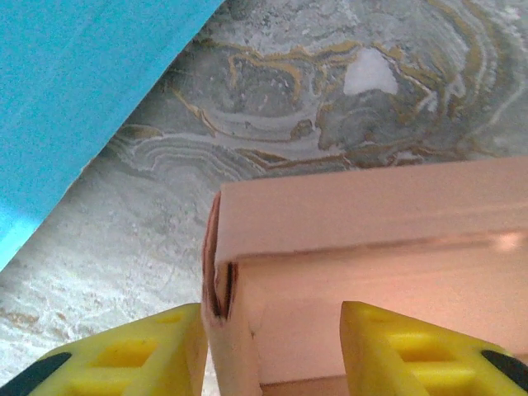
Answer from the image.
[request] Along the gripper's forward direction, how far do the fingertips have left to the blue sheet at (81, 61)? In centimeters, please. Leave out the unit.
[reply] 4.3
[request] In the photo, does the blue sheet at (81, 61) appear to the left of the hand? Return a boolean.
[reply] True
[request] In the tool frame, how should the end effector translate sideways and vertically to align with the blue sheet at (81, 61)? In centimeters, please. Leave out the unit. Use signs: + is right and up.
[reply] -6.2, 6.7
